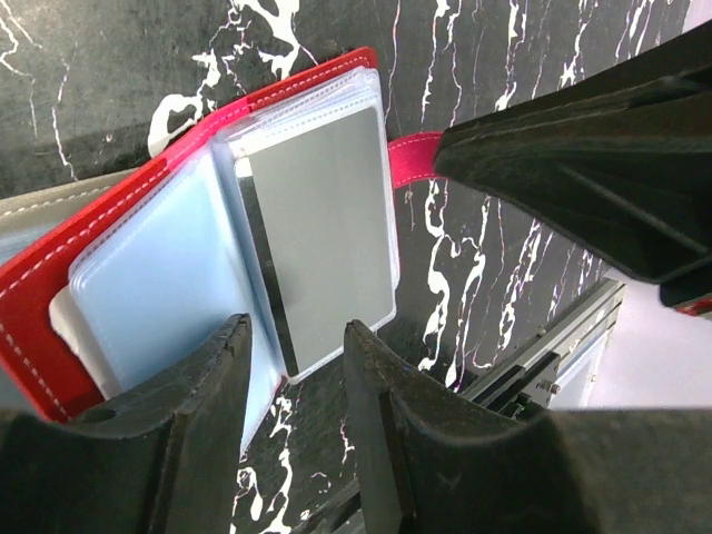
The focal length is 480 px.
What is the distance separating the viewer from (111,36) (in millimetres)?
113

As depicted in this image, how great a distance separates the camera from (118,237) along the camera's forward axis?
0.095 meters

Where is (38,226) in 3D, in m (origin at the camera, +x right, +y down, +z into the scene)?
(-0.077, -0.010, 0.109)

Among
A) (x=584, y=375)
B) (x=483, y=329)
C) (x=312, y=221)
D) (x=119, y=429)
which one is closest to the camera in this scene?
(x=119, y=429)

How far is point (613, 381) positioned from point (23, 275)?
2.402 feet

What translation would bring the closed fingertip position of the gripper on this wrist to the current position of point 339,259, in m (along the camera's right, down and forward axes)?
(0.013, -0.022, 0.024)

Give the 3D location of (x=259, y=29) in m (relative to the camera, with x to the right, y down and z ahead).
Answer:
(-0.030, -0.073, 0.145)

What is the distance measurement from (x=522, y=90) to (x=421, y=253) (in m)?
0.114

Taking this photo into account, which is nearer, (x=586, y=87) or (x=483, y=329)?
(x=586, y=87)

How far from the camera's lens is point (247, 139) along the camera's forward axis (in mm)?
131

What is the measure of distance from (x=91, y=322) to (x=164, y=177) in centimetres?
4.2

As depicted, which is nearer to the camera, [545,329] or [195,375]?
[195,375]

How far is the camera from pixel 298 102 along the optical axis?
0.145 meters

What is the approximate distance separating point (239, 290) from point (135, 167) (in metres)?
0.046

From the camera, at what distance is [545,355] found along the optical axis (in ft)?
1.625

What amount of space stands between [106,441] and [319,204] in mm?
121

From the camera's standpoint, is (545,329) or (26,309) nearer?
(26,309)

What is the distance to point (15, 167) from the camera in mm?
105

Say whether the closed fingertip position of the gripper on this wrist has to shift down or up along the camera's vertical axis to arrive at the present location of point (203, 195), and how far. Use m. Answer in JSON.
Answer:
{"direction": "up", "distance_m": 0.038}

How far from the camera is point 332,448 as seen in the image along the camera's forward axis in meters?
0.248

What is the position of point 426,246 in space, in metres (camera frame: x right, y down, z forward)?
(0.036, -0.011, 0.258)

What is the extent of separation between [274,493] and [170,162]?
0.171 m

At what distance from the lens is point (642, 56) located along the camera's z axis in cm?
13.4

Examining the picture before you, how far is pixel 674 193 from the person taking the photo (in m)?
0.145

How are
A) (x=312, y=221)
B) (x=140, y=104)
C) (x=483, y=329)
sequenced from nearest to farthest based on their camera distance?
(x=140, y=104) → (x=312, y=221) → (x=483, y=329)

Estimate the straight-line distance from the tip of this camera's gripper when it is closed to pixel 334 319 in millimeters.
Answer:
34

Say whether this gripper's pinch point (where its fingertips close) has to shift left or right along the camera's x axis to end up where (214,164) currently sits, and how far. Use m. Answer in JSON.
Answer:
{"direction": "left", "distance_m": 0.020}
